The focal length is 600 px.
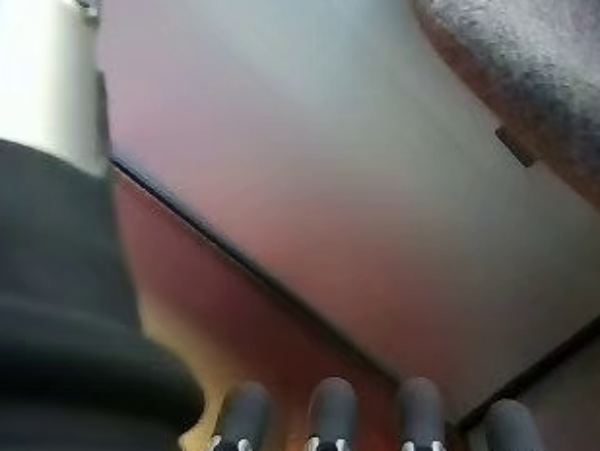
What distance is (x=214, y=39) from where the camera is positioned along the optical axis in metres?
0.929

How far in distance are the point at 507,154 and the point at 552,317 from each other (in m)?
0.327

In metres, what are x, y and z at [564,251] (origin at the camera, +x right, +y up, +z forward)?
(0.457, -0.044, 1.015)

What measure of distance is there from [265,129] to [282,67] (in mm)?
98

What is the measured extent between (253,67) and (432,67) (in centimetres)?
26.9

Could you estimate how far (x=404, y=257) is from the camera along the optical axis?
1044 mm

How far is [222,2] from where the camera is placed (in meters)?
0.910

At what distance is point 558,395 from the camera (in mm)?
1013

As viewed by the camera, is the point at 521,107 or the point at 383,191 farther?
the point at 383,191

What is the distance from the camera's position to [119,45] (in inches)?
36.89

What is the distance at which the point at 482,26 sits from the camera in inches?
18.88

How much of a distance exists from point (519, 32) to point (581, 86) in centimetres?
8.1

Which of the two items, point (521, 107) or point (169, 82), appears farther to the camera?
point (169, 82)

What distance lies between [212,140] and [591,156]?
0.679 metres

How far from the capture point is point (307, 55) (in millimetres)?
931

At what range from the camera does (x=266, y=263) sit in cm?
105.1

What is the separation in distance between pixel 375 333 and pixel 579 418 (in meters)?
0.373

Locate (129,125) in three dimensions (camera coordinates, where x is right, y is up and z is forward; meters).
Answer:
(-0.259, 0.151, 0.977)

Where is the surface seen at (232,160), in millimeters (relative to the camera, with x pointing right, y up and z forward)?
(-108, 103, 992)

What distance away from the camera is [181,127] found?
3.201ft
